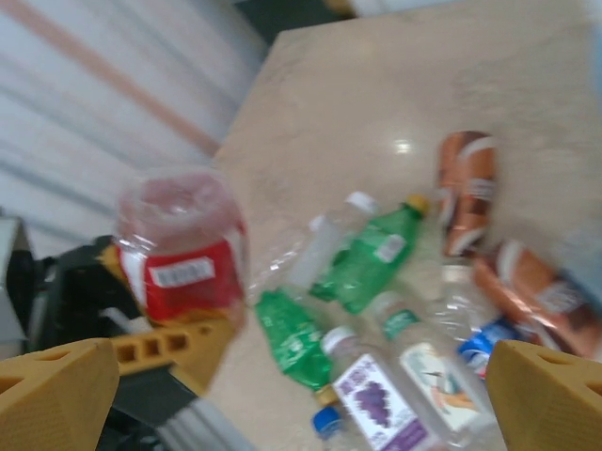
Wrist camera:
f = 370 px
### If the photo is revealed on screen with a downward wipe, which of the blue cap at <326, 418> or the green bottle at <377, 254> shows up first?
Options: the green bottle | the blue cap
the green bottle

### Were the photo printed and hung upside down on a wall, which of the green bottle at <377, 254> or the blue cap at <326, 418> would be seen nearer the ceiling?
Options: the blue cap | the green bottle
the blue cap

